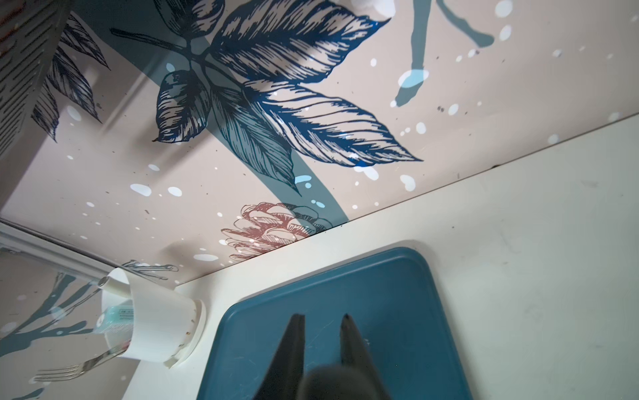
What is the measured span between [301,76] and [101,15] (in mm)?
206

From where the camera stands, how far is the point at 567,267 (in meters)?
0.19

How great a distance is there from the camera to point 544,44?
8.44 inches

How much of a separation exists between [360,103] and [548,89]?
0.20m

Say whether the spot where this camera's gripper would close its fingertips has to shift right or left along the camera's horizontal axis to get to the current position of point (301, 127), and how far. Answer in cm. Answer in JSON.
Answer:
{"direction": "left", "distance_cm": 2.6}

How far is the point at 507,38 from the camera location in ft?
0.71

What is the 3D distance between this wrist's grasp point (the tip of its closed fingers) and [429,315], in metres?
0.18

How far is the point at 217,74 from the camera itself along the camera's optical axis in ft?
0.85

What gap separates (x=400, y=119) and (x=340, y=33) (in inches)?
4.48

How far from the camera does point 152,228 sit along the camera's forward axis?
0.47 metres

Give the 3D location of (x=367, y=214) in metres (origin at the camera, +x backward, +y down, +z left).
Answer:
(-0.373, 0.025, -0.078)

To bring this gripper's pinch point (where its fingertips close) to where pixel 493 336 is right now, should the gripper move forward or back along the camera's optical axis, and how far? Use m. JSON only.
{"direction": "forward", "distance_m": 0.101}

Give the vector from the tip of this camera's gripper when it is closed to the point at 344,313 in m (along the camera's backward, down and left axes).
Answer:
(-0.190, 0.086, -0.030)

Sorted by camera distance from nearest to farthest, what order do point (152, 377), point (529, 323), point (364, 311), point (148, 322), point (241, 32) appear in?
point (529, 323), point (241, 32), point (364, 311), point (148, 322), point (152, 377)

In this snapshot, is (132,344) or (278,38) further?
(132,344)

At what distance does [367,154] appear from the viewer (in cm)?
31.2

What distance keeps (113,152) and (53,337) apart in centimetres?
46.9

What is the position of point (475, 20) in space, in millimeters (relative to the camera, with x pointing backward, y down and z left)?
(-209, -154, -145)

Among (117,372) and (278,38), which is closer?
(278,38)

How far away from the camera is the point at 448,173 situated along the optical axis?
30.7 centimetres

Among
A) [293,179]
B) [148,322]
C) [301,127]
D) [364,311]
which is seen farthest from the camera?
[148,322]

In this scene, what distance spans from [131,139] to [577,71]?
544mm

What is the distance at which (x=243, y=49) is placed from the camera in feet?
0.79

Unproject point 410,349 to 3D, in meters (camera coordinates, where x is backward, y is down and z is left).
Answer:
(-0.222, 0.140, -0.089)

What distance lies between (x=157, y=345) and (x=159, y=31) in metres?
0.45

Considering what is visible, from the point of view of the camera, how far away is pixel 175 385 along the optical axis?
41.2 cm

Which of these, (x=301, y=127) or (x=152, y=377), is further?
(x=152, y=377)
